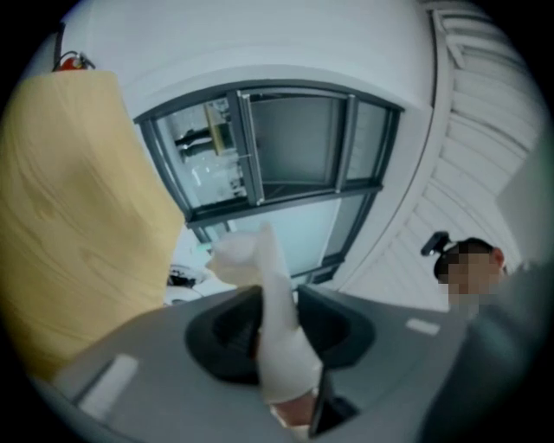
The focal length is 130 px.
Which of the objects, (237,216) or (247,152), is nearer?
(247,152)

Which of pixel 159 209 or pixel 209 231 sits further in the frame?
pixel 209 231

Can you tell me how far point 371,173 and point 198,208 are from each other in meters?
2.050

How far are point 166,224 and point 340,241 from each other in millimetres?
2381

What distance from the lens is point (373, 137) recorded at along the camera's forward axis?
1.091 m

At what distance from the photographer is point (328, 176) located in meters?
1.236

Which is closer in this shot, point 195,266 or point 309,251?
point 195,266

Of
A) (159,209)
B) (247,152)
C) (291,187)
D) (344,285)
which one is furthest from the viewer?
(344,285)

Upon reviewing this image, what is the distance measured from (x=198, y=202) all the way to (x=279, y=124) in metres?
1.046

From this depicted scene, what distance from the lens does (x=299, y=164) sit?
1165 mm

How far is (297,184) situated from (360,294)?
2.666 metres

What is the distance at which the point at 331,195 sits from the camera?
4.035 feet

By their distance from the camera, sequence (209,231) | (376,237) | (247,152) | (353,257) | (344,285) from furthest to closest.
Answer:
(344,285)
(353,257)
(376,237)
(209,231)
(247,152)

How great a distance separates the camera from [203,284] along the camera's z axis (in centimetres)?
128.6

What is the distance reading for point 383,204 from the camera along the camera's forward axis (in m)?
1.431

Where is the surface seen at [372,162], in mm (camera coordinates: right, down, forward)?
(1123, -714, 1301)

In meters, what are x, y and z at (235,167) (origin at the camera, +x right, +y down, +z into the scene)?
(-0.395, -0.482, 1.083)

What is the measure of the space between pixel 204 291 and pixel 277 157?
5.609ft

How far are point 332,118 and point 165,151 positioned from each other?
1378mm

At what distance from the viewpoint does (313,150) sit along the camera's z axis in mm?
1088

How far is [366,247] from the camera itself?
6.158 feet

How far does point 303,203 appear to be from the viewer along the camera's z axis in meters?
1.214

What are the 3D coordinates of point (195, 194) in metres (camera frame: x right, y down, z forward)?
(-0.825, -0.267, 1.141)
